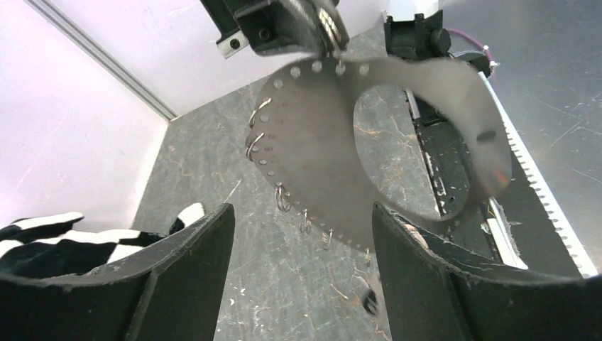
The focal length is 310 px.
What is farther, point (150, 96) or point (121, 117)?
point (150, 96)

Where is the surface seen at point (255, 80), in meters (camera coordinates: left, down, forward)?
(0.150, -0.271, 0.917)

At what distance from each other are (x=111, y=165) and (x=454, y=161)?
80.8 cm

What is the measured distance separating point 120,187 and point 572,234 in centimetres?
91.7

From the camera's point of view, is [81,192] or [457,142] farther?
[81,192]

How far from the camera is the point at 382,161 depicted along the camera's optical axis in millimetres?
522

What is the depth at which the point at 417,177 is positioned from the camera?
476 mm

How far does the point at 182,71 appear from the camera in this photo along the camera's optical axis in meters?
0.90

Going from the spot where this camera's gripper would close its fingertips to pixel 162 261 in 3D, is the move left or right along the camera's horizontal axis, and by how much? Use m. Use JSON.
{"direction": "left", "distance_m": 0.036}

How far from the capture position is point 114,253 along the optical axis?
19.82 inches

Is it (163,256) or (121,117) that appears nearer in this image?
(163,256)

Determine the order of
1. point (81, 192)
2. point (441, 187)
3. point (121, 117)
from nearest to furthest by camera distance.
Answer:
point (441, 187)
point (81, 192)
point (121, 117)

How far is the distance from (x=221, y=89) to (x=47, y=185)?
500 mm

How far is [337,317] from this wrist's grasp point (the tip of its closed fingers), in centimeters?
32.7

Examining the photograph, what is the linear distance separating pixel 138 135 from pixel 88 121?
0.469 ft

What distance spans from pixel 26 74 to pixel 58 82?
0.199ft

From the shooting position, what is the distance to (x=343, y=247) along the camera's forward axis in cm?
47.0

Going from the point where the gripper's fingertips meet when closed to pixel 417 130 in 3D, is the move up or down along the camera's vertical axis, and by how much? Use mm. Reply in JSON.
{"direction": "up", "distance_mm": 89}

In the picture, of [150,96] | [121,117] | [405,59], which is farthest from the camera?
[150,96]

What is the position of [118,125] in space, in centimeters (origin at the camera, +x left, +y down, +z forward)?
(52.1, -12.8, 84.8)

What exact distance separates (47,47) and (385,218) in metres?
0.94

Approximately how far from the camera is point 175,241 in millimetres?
96

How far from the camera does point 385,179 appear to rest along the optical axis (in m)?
0.50

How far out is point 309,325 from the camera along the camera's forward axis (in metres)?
0.43

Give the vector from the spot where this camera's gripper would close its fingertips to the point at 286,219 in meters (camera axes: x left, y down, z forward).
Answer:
(0.033, 0.067, 0.401)

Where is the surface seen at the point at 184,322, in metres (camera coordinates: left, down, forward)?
(0.035, 0.043, 0.087)

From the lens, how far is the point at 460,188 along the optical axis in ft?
1.43
